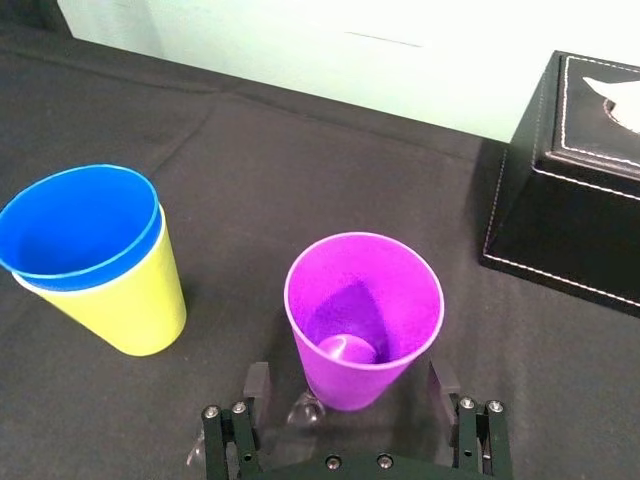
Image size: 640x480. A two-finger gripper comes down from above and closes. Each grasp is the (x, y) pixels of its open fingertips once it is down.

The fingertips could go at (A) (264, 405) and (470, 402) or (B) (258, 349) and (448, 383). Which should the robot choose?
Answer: B

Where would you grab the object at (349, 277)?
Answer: [[267, 306], [450, 348]]

